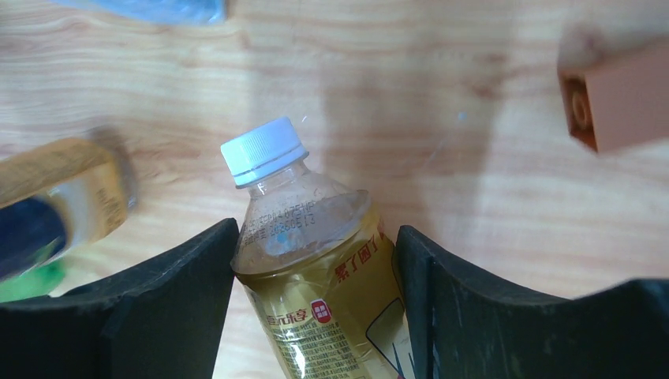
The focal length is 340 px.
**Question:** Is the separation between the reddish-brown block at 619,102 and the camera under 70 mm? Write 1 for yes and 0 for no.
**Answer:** 0

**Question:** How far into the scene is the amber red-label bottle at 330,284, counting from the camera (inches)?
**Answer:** About 4.6 in.

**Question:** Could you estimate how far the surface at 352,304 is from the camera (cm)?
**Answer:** The depth is 12.1 cm.

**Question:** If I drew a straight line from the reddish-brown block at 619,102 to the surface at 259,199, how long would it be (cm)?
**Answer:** Around 13.6 cm.

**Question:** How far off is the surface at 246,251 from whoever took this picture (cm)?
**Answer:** It's 12.8 cm away.

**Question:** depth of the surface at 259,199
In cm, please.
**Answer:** Close to 13.2 cm.

